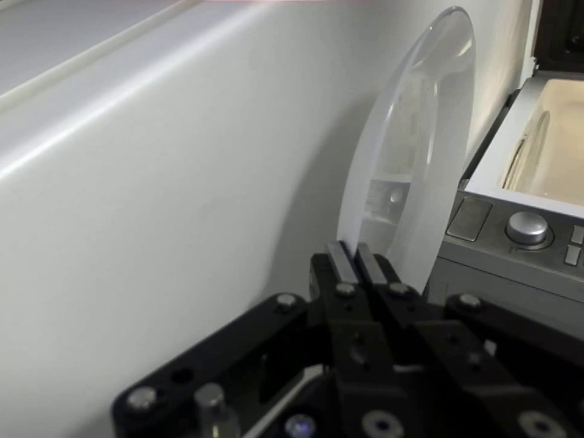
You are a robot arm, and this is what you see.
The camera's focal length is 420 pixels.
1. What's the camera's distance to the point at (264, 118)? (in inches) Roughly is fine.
The camera is 7 inches from the point at (264, 118).
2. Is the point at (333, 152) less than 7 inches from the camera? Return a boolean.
false
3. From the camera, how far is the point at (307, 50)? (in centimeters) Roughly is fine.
Depth: 18 centimeters.
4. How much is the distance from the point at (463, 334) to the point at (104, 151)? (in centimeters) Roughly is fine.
Roughly 11 centimeters in a straight line.
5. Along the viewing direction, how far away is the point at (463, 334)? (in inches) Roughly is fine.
It's 4 inches away.
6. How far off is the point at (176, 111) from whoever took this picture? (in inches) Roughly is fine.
It's about 5 inches away.
